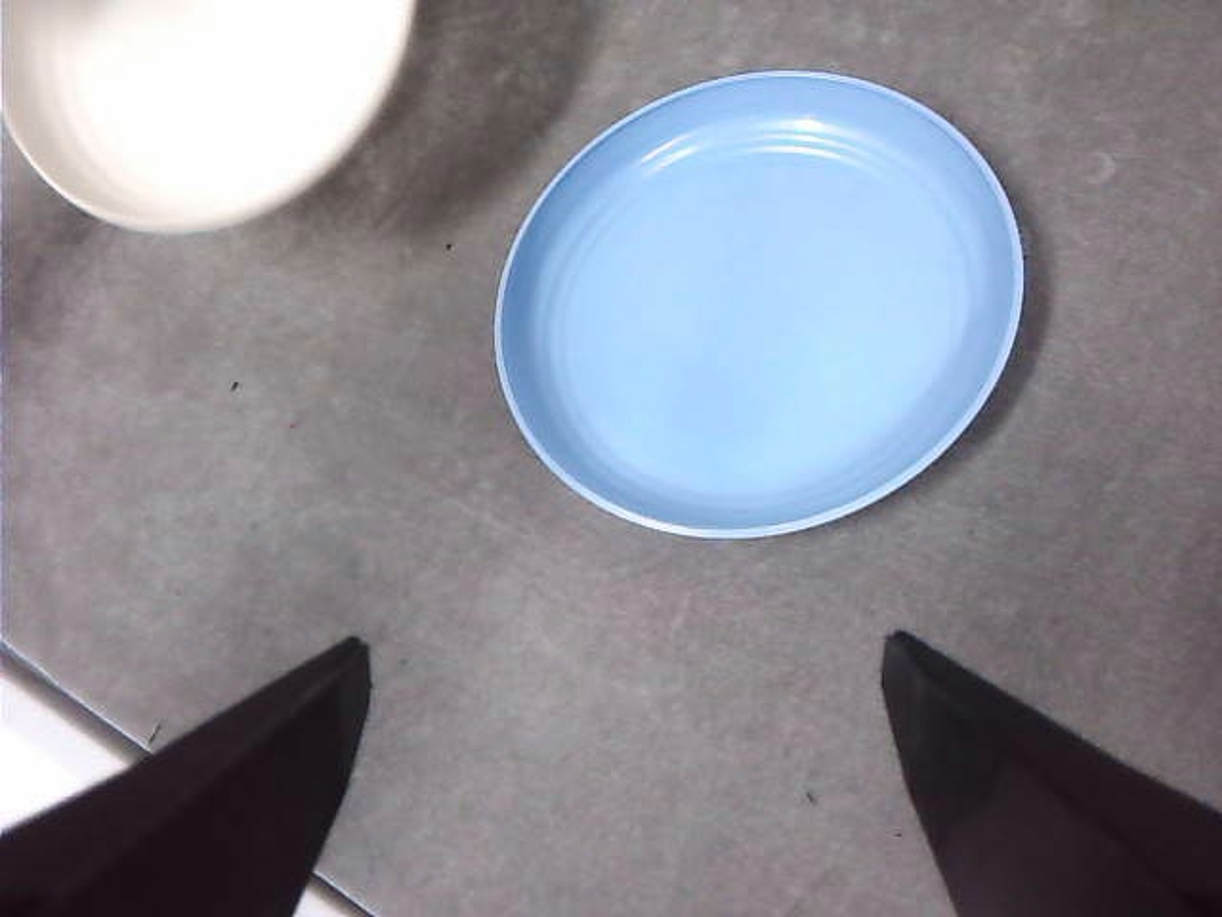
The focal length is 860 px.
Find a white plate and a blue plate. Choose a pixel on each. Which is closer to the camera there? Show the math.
White plate: at (176, 115), depth ≈ 40.3 cm
Blue plate: at (760, 300), depth ≈ 34.8 cm
Depths: 34.8 < 40.3
Answer: blue plate
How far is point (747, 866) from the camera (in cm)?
28.2
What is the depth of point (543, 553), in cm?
34.1
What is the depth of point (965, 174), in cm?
32.2
